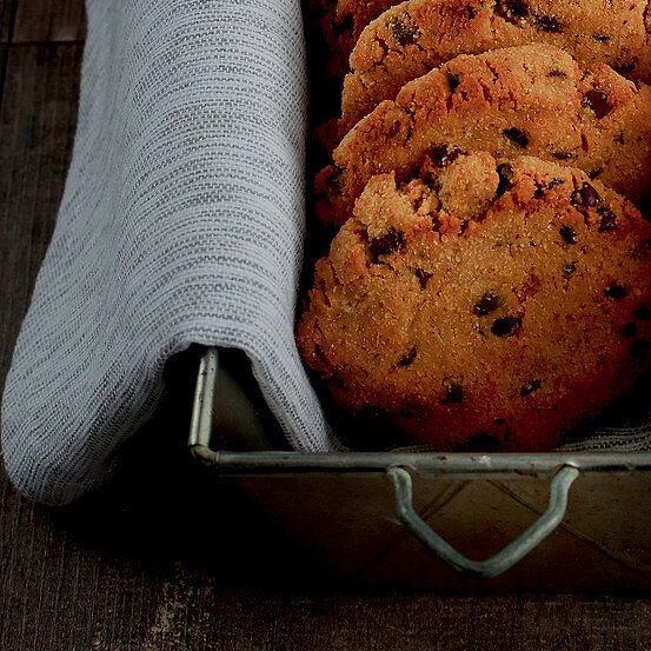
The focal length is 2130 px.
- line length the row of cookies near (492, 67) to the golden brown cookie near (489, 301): 0.048 m
